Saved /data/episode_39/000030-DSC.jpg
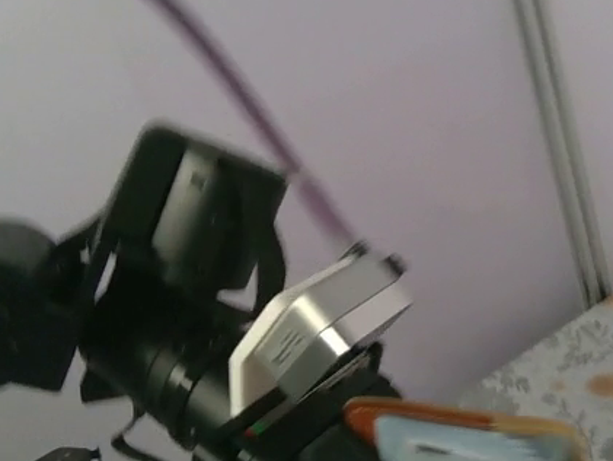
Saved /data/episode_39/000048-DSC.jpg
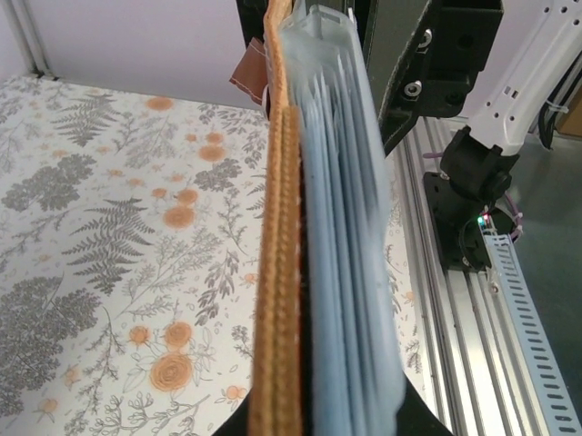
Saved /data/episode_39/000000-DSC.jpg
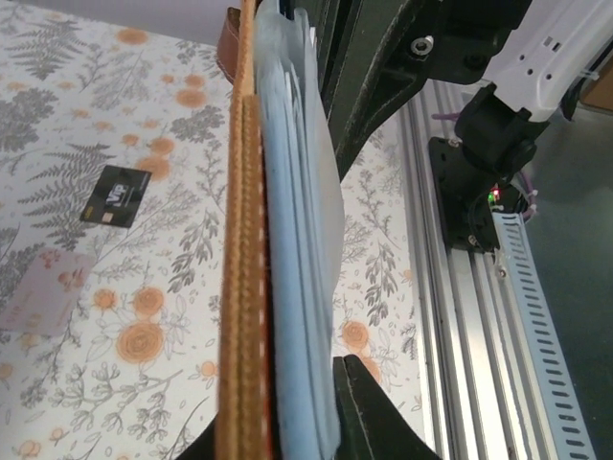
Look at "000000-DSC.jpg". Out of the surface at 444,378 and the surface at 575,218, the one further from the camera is the surface at 575,218.
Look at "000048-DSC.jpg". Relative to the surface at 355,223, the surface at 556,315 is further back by 16.1 inches.
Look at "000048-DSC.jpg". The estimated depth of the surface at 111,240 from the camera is 20.2 inches.
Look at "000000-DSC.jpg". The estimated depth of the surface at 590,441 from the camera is 15.4 inches.
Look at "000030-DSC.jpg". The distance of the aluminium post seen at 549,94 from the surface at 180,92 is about 17.0 inches.
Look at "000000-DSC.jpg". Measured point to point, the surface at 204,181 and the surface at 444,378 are 13.4 inches apart.
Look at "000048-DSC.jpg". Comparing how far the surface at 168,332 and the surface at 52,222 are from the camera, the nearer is the surface at 168,332.
